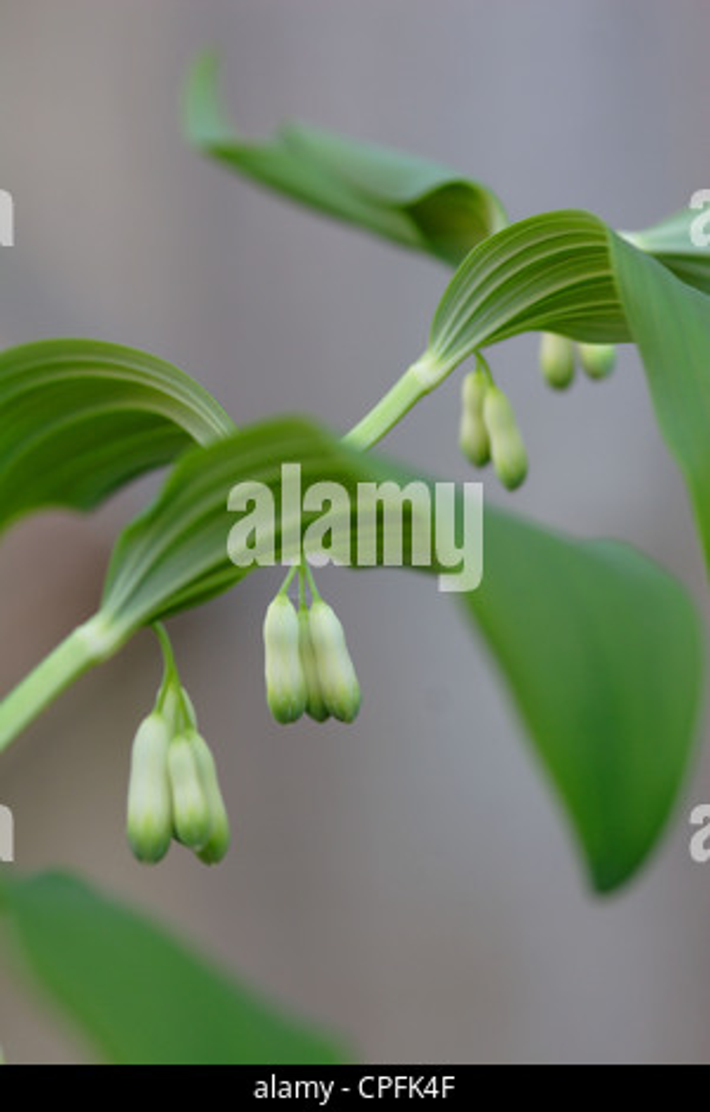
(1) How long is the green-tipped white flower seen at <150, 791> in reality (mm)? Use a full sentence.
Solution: At its longest, the green-tipped white flower seen at <150, 791> measures roughly 17 millimetres.
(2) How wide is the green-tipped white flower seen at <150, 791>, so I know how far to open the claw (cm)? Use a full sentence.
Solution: The real width of the green-tipped white flower seen at <150, 791> is roughly 0.5 centimetres.
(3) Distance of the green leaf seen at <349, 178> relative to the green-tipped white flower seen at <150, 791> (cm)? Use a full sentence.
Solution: The actual distance between the green-tipped white flower seen at <150, 791> and the green leaf seen at <349, 178> is close to 11.2 centimetres.
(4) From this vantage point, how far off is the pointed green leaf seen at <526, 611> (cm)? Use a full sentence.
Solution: The pointed green leaf seen at <526, 611> is at a depth of 17.0 centimetres.
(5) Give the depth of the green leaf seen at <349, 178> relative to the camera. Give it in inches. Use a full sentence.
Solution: From the lens, the green leaf seen at <349, 178> is about 11.4 inches away.
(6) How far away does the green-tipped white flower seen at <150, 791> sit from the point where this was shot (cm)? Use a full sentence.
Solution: The range from the camera to the green-tipped white flower seen at <150, 791> is 21.8 centimetres.
